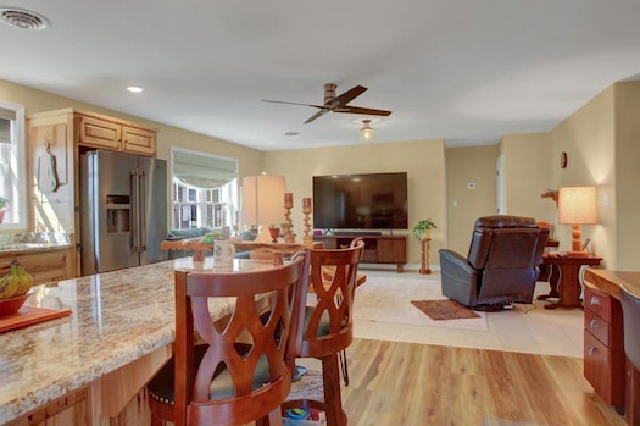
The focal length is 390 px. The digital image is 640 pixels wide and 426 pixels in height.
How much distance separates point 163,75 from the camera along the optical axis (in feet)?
11.7

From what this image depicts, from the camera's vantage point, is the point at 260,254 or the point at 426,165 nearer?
the point at 260,254

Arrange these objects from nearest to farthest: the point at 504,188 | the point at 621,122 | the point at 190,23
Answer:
the point at 190,23 < the point at 621,122 < the point at 504,188

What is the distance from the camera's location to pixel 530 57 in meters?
3.36

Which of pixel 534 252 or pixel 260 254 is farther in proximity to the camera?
pixel 534 252

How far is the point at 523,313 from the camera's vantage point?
4.37 m

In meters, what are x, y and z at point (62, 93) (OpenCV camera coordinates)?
(-2.68, -1.25, 4.05)

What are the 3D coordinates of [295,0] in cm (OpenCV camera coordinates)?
(-15, -128, 237)

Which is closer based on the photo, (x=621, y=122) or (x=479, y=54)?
(x=479, y=54)

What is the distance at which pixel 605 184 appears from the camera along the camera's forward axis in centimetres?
431

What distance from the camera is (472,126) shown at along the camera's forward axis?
19.9 feet

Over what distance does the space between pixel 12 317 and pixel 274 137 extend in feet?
19.2

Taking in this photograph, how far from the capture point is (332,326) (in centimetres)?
162

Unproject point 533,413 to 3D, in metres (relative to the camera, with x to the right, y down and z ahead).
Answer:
(1.22, 1.14, 2.29)

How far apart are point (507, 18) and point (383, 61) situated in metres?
1.00

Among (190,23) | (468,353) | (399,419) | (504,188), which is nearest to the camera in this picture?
(399,419)

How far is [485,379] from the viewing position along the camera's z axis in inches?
108

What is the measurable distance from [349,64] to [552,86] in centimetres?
228

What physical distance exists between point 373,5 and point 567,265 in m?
3.61

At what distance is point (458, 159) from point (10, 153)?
23.9 feet

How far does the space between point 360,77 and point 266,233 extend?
2.10 m

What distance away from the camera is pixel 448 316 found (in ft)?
13.8

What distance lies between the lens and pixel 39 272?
10.7ft
